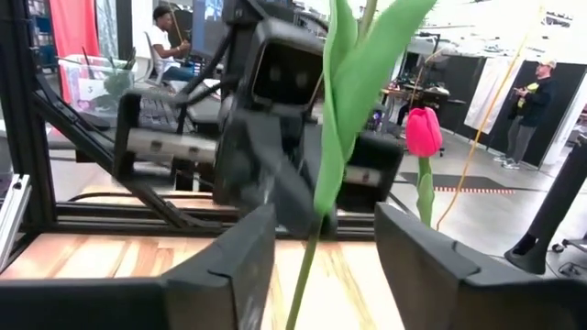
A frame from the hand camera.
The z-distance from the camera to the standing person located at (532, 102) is 178.0 inches.
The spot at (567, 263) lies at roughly 94.8 inches from the camera.
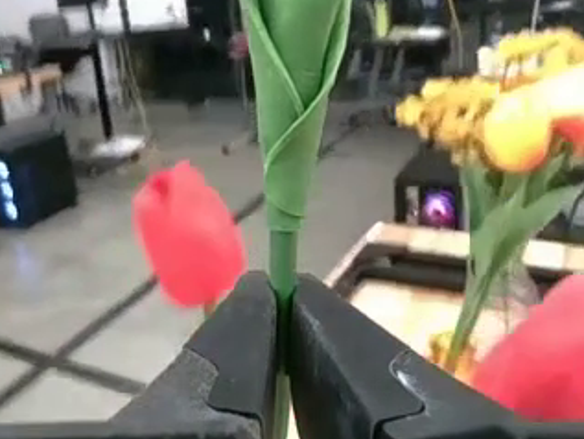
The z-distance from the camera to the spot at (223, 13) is 210.7 inches.
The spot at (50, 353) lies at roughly 87.4 inches from the camera.
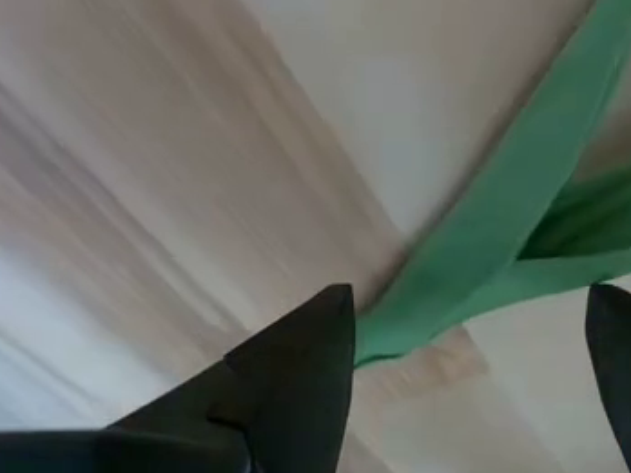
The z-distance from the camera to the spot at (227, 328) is 5.4 inches.
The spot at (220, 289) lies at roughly 5.1 inches from the camera.
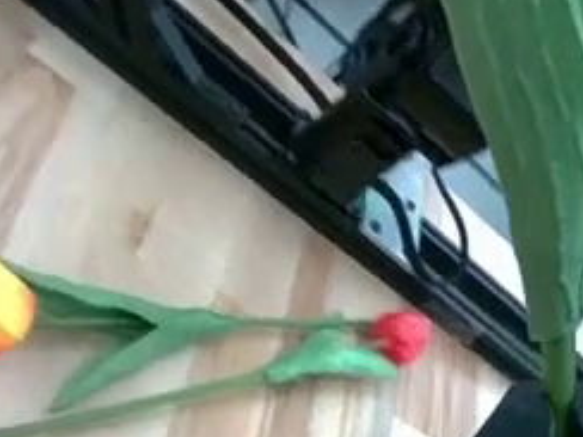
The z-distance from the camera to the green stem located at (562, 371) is 3.6 inches.
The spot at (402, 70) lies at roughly 17.3 inches from the camera.
